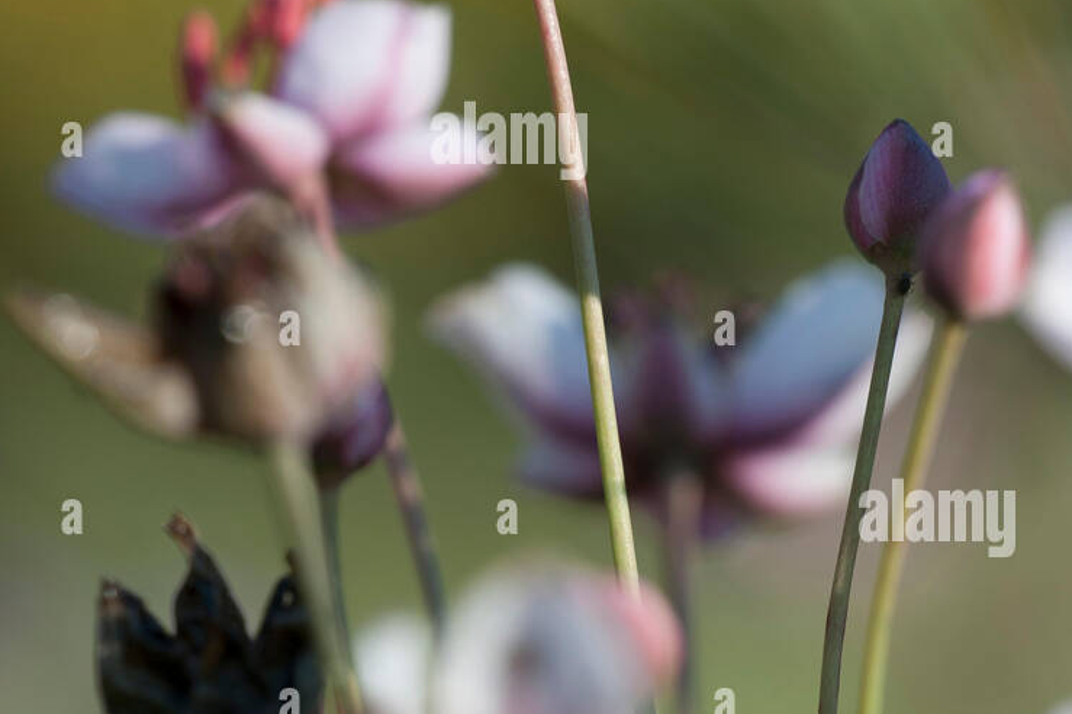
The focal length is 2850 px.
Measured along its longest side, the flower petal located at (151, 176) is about 0.010 m.
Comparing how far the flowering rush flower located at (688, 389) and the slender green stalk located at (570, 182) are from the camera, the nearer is the slender green stalk.
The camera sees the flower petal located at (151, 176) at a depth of 0.148 m.
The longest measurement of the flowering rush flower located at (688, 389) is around 0.026 m.
